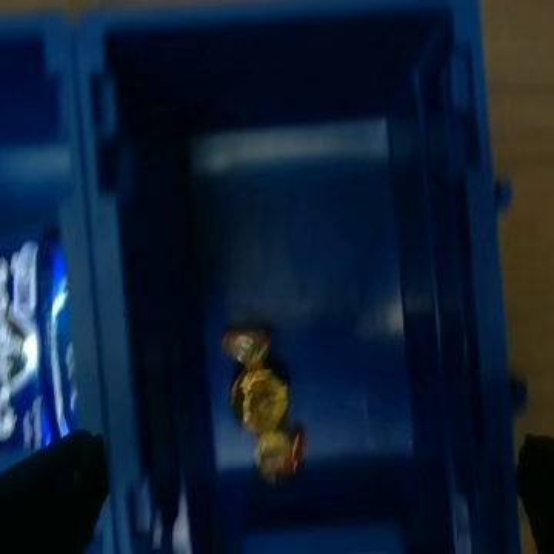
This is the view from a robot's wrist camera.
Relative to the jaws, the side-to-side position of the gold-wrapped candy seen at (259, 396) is one inch left.
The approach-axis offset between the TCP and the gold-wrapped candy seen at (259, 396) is three inches.
